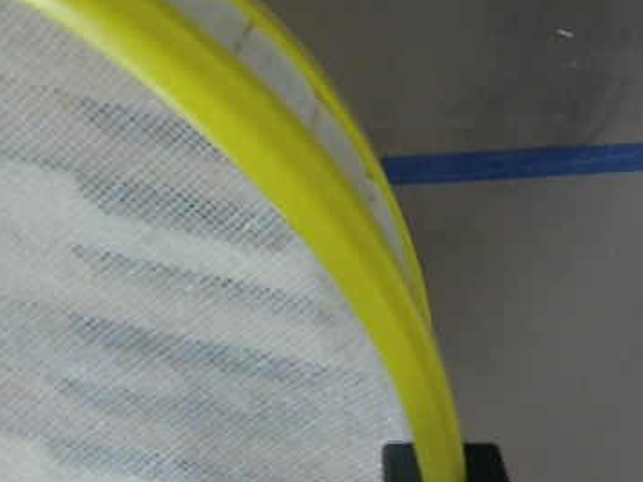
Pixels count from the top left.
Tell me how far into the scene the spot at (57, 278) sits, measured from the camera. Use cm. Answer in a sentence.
Looking through the camera, the spot at (57, 278) is about 16.2 cm away.
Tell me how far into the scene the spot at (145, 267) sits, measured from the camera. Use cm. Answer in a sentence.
Looking through the camera, the spot at (145, 267) is about 15.9 cm away.
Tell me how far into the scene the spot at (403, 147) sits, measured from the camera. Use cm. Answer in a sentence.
Looking through the camera, the spot at (403, 147) is about 27.0 cm away.
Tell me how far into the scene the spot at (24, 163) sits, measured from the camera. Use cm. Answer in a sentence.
Looking through the camera, the spot at (24, 163) is about 15.3 cm away.
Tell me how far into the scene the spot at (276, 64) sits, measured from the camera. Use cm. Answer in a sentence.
Looking through the camera, the spot at (276, 64) is about 12.8 cm away.
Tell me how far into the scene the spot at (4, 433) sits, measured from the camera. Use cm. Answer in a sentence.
Looking through the camera, the spot at (4, 433) is about 17.9 cm away.
